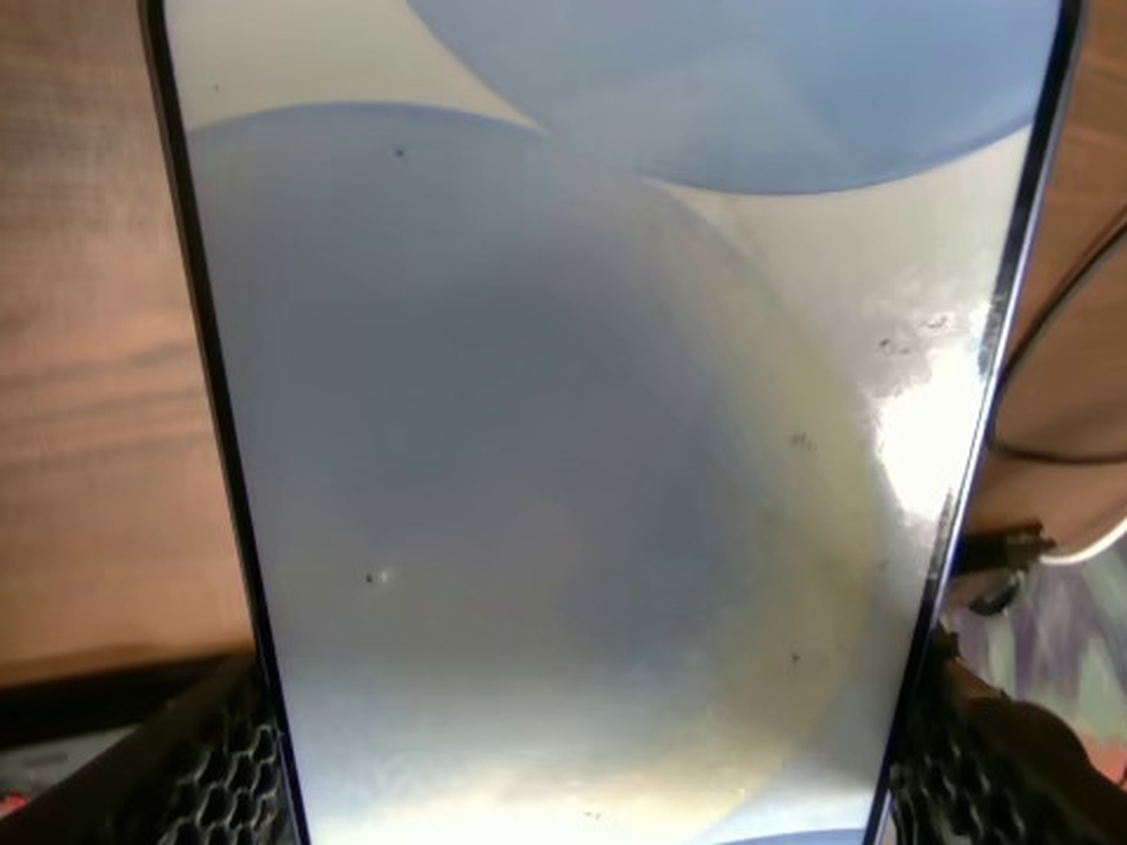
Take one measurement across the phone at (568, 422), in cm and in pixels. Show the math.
Actual size ~ 8.0 cm
Edge pixels: (217, 422), (982, 422)
Size in pixels = 982 - 217 = 765 px
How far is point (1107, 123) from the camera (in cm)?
23.2
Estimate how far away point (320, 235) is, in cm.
7.2
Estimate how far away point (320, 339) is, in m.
0.076
